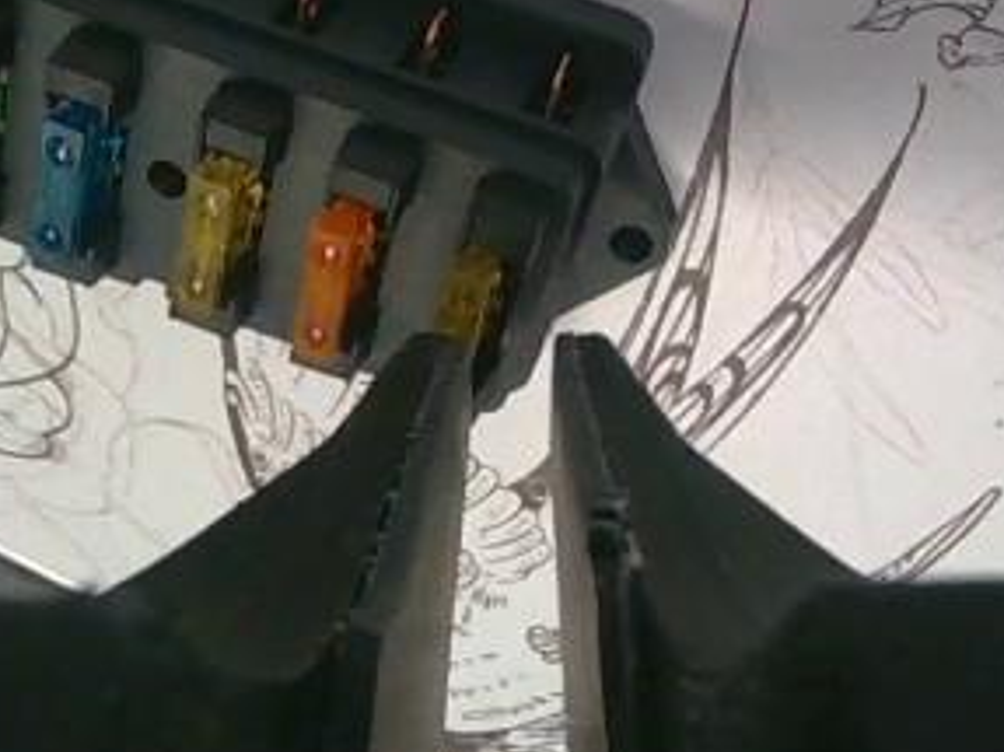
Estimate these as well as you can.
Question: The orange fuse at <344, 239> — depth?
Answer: About 14.5 cm

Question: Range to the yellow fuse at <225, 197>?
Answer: About 14.6 cm

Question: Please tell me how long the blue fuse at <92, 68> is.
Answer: About 2.9 cm

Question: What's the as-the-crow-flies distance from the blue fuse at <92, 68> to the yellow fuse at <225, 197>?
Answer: About 2.0 cm

